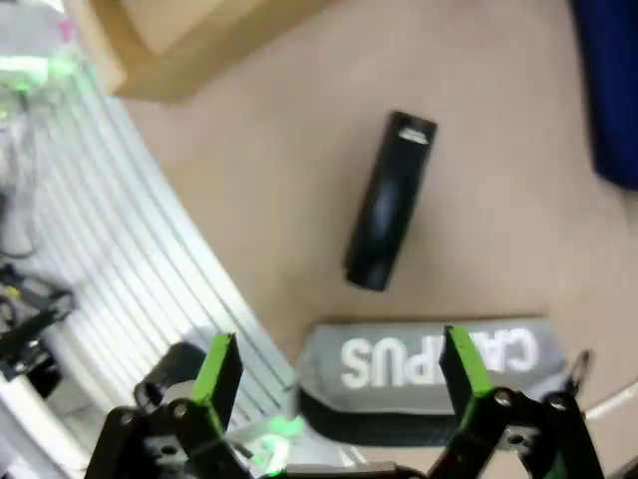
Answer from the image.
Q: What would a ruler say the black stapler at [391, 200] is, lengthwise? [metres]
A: About 0.110 m.
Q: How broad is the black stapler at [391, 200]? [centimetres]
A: About 3.0 cm.
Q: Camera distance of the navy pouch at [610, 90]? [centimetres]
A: About 18.2 cm.
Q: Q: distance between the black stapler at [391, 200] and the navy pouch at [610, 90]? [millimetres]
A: About 192 mm.
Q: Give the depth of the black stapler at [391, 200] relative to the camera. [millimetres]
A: About 210 mm.
